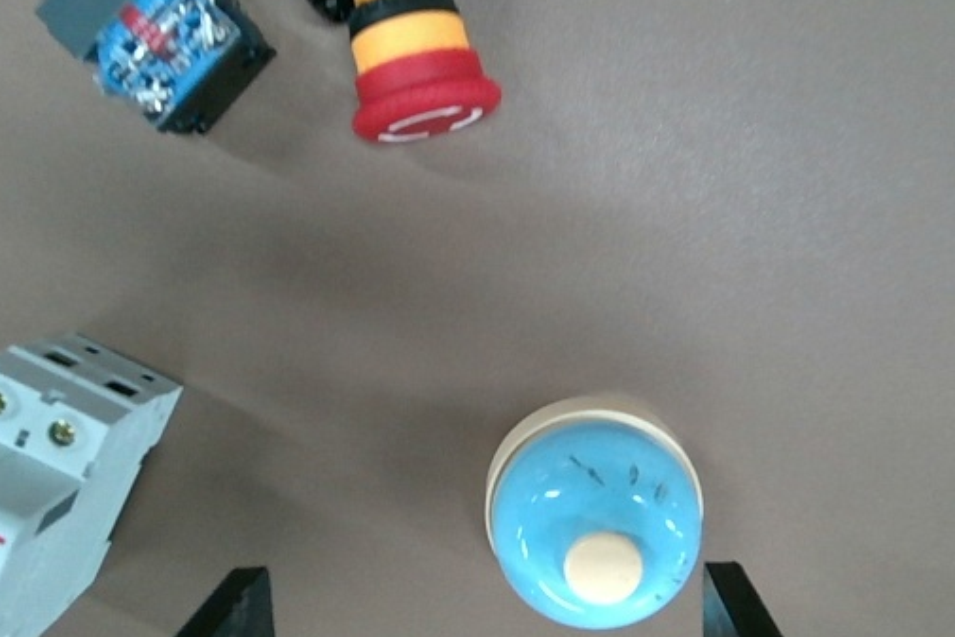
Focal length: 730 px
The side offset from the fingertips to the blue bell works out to 27mm right.
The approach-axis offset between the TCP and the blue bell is 23mm.
